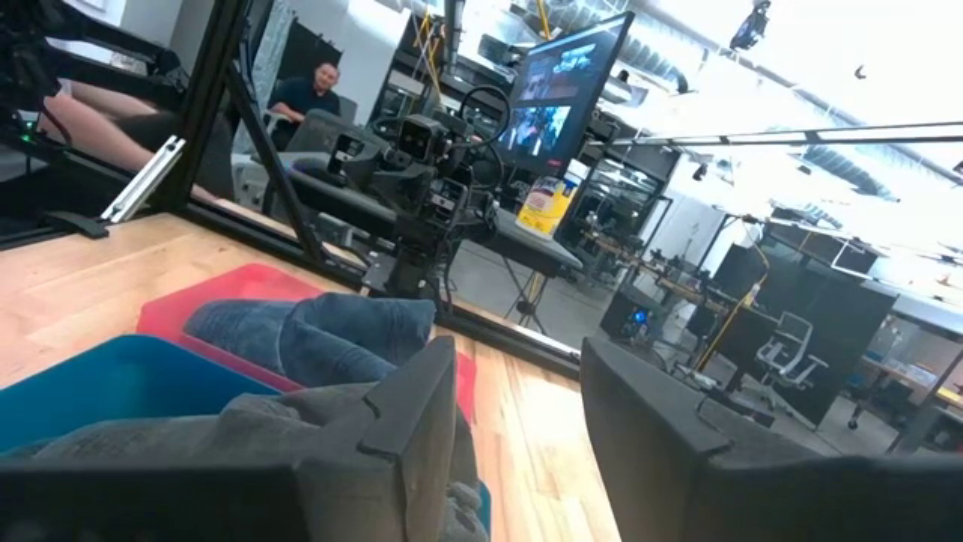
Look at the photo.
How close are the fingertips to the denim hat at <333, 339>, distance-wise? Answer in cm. around 29.5cm
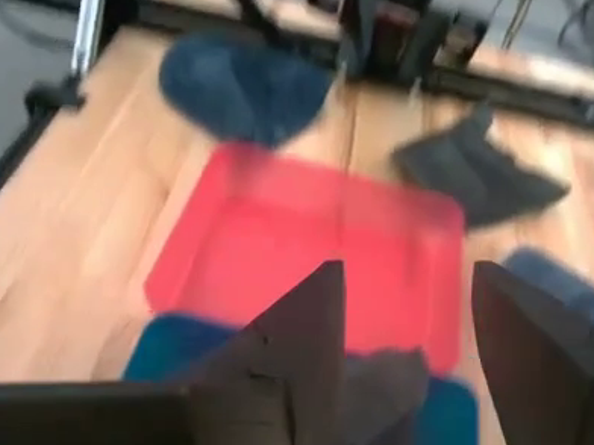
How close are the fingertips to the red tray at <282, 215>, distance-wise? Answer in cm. around 43.6cm
